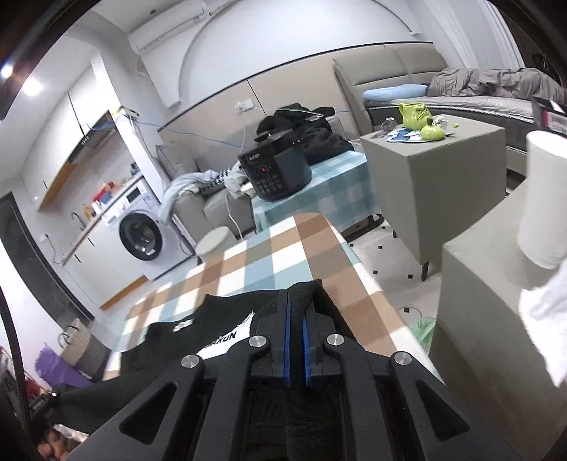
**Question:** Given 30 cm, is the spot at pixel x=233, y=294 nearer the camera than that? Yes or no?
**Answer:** No.

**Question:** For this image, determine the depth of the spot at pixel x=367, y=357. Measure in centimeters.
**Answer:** 6.7 cm.

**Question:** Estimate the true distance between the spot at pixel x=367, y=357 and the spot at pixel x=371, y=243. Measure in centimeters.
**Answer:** 106.1 cm.

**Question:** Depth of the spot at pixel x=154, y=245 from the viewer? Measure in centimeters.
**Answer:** 182.8 cm.

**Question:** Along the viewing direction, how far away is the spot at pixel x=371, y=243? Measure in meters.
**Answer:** 1.056 m.

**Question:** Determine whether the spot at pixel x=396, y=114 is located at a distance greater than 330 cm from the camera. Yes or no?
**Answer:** No.

